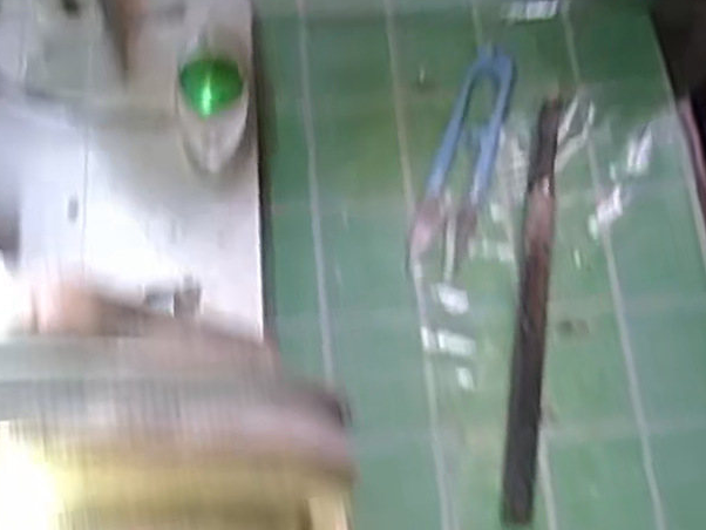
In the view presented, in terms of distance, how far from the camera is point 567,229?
38.1 centimetres

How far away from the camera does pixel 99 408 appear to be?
14.7 cm

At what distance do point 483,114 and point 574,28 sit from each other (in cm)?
5.7

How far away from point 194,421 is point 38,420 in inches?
1.00

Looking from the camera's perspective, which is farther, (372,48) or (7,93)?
(372,48)

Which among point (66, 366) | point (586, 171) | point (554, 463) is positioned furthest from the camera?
point (586, 171)

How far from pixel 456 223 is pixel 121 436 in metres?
0.25

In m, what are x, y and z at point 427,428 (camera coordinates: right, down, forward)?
(0.028, 0.062, 0.356)

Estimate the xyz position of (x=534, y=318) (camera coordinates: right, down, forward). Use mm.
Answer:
(69, 20, 360)

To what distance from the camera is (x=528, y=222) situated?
37.7 centimetres

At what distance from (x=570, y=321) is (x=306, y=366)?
10.4 centimetres

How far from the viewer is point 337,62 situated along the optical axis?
0.40m

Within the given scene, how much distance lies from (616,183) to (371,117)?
104 mm

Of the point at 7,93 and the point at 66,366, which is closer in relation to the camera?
the point at 66,366

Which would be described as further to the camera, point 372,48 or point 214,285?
point 372,48

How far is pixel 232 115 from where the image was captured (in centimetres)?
33.9

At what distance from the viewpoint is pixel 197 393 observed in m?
0.16

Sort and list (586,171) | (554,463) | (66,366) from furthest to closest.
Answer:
(586,171), (554,463), (66,366)

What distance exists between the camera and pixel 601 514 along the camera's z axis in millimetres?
344

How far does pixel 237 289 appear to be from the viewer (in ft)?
1.17

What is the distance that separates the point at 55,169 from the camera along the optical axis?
353mm

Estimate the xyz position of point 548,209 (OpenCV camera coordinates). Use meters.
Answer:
(0.078, -0.022, 0.378)

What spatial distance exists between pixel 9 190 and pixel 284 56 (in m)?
0.13
